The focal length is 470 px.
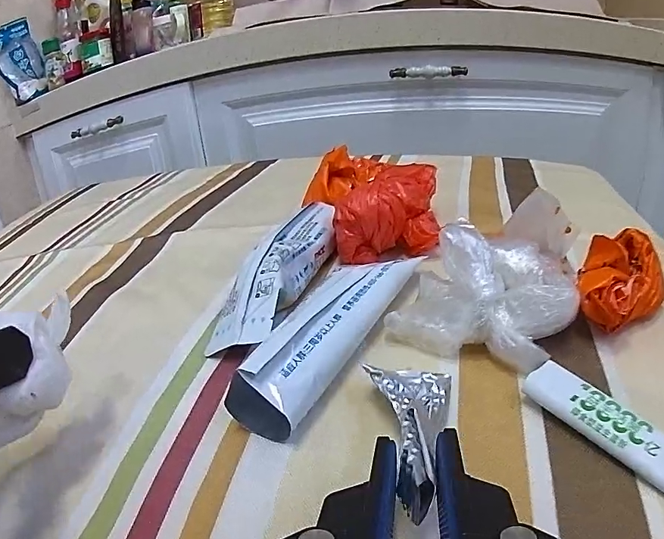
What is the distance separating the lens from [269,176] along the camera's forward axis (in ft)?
1.589

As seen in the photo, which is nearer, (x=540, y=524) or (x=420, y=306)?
(x=540, y=524)

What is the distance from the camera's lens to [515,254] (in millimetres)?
185

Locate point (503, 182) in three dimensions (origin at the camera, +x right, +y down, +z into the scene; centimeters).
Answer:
(14.9, -8.1, 38.8)

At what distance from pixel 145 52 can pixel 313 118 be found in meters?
0.394

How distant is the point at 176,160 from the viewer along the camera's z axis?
2.581 feet

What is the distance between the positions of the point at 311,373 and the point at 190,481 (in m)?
0.060

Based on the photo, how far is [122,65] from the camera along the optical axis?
70.5 cm

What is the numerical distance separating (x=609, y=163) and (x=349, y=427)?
0.743 meters

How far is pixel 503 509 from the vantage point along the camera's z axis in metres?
0.081

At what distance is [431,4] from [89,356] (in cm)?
70.9

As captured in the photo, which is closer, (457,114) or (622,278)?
(622,278)

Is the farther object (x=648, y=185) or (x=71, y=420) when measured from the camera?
(x=648, y=185)

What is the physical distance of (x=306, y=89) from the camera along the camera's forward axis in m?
0.711

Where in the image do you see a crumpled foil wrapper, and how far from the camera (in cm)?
(418,410), 14.6 cm

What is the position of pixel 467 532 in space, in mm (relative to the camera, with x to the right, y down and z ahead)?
(25, 50, 76)

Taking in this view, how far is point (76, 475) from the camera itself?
0.511 ft

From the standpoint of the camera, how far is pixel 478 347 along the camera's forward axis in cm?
18.9
